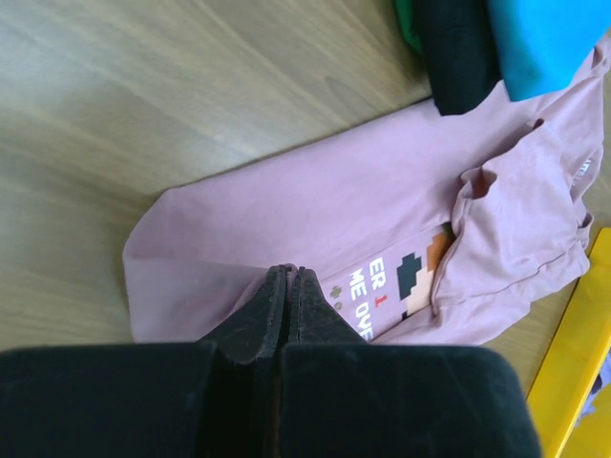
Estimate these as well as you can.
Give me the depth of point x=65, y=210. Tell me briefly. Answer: I'd say 18.5 centimetres.
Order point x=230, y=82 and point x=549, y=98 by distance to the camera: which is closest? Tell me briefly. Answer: Point x=230, y=82, by the look of it.
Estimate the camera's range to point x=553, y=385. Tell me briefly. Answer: Depth: 49.4 centimetres.
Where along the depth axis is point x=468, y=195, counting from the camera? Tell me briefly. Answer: It's roughly 31.0 centimetres from the lens.
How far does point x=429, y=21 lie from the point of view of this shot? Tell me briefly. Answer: That's 21.8 centimetres.
